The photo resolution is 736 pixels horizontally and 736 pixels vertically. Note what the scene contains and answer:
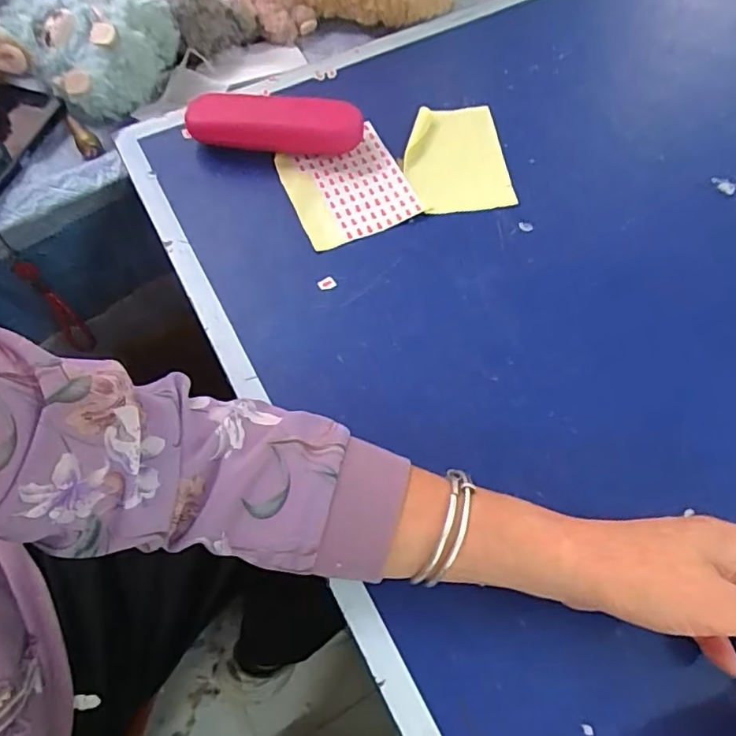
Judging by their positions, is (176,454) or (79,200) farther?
(79,200)

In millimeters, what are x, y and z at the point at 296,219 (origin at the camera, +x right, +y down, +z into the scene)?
(-60, -124, 478)

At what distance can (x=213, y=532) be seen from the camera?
1.063 ft

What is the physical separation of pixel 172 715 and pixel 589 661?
66.8cm

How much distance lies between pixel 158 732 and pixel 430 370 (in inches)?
27.02

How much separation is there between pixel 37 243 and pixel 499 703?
528mm

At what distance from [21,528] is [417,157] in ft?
1.362

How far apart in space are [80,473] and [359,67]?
473 mm

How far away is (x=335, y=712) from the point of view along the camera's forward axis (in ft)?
2.654

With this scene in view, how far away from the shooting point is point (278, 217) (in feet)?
1.571

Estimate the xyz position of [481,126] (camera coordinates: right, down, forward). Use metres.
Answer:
(0.105, -0.225, 0.537)

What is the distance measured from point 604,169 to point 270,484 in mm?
411

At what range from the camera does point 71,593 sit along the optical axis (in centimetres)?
45.4

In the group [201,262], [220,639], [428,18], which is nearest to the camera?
[201,262]

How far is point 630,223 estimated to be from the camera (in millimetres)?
486

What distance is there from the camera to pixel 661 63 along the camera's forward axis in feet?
1.941

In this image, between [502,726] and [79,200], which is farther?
[79,200]

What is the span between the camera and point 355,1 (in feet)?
1.917

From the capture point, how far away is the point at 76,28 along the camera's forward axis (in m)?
0.530

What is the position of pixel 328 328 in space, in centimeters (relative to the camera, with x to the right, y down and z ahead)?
(-3.0, -3.0, 43.8)

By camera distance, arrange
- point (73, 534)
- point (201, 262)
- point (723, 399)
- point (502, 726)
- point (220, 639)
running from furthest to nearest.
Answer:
point (220, 639) → point (201, 262) → point (723, 399) → point (502, 726) → point (73, 534)

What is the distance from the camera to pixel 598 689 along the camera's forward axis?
13.02 inches

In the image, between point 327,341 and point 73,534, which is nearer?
point 73,534
